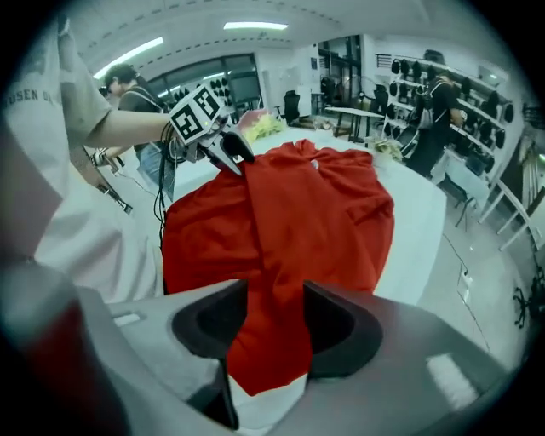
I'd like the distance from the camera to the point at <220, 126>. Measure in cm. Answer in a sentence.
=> The camera sees the point at <220, 126> at a depth of 21.9 centimetres.
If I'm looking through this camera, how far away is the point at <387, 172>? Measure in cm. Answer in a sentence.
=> From where the picture was taken, the point at <387, 172> is about 25.1 centimetres away.
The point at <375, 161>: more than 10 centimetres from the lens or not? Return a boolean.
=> true
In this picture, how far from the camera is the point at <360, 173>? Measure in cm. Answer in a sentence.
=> The scene depth at the point at <360, 173> is 21.4 centimetres.
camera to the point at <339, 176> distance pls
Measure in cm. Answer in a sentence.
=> The distance between the camera and the point at <339, 176> comes out to 21.6 centimetres.
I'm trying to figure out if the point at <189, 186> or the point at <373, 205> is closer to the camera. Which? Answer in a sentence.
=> Looking at the point at <189, 186> and the point at <373, 205>, what sits nearer the lens is the point at <373, 205>.
